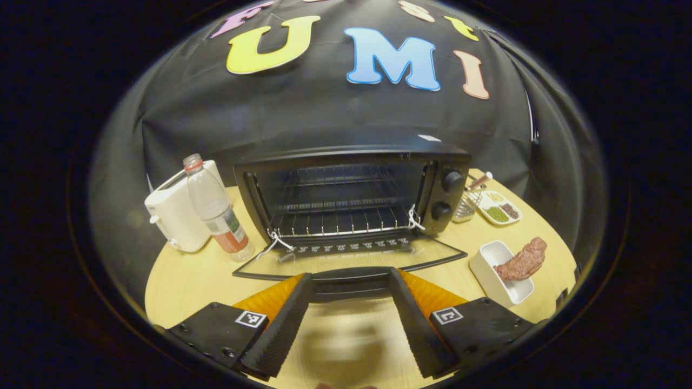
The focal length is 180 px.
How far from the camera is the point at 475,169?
0.618 meters

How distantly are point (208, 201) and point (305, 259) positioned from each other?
0.194 meters

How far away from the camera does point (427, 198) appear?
0.811ft

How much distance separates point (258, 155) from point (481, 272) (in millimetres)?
401

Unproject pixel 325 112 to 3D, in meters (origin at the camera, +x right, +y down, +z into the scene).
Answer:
(-0.067, -0.308, 0.480)

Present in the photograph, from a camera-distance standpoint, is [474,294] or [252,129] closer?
[474,294]

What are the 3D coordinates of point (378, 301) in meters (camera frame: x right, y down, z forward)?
(0.045, 0.167, 0.204)

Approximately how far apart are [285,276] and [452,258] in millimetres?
290

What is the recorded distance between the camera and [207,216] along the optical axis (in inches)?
8.15

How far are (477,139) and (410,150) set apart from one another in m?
0.658

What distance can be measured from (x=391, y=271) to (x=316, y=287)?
0.070 meters

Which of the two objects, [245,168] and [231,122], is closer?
[245,168]

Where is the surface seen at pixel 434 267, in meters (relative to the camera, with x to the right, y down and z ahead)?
(0.148, 0.131, 0.242)

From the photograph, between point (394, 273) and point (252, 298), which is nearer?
point (252, 298)

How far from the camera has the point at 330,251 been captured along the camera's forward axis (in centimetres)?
28.7

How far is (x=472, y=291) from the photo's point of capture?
18.2 cm

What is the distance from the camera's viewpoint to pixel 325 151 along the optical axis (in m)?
0.209

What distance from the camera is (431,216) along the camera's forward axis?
0.261 m

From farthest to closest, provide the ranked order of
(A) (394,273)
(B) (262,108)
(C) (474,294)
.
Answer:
(B) (262,108), (C) (474,294), (A) (394,273)

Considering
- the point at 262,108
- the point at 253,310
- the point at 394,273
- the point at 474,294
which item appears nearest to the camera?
the point at 253,310

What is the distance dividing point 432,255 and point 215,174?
1.849 feet

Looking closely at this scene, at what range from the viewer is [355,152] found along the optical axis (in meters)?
0.204

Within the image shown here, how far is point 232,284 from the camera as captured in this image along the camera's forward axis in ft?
0.723
